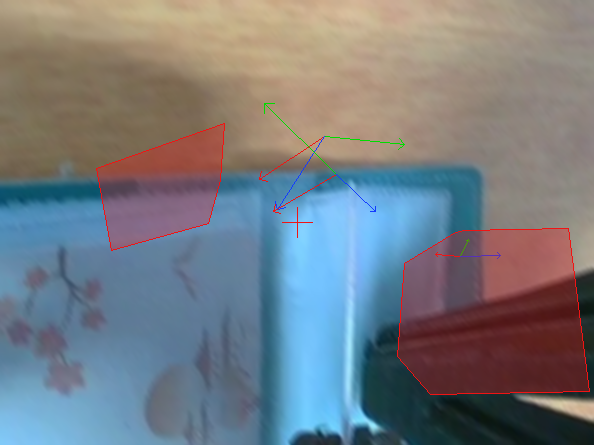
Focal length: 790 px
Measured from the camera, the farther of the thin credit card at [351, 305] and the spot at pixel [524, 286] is the spot at pixel [524, 286].
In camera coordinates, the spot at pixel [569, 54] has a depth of 22.9cm.
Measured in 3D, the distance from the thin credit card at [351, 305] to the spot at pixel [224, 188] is 3.8cm.
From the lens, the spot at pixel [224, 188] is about 14.6cm away.
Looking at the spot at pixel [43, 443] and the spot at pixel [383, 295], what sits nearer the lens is the spot at pixel [43, 443].
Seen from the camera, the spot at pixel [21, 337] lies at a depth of 11.5cm.
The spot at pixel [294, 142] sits 16.4cm from the camera.
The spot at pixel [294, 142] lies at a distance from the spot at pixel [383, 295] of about 3.8cm.
